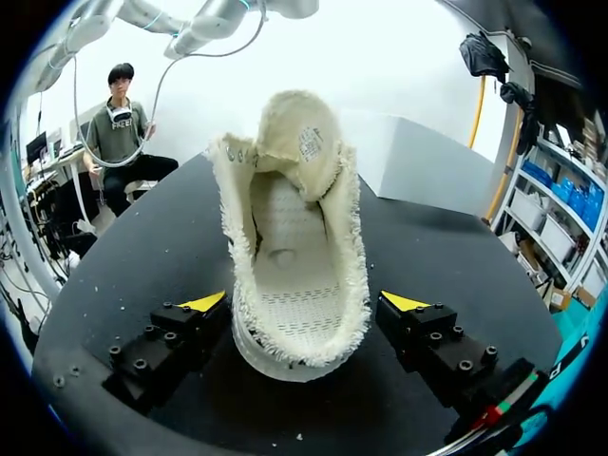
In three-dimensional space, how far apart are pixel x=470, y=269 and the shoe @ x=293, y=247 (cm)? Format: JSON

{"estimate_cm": 22.7}

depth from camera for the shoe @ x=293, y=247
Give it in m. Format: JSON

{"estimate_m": 0.161}

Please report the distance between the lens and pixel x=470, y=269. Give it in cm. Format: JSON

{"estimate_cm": 18.8}

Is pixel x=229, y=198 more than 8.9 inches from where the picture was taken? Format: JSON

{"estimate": false}

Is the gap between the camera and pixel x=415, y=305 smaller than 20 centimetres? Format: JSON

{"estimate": true}

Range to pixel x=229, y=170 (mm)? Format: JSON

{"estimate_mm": 111}

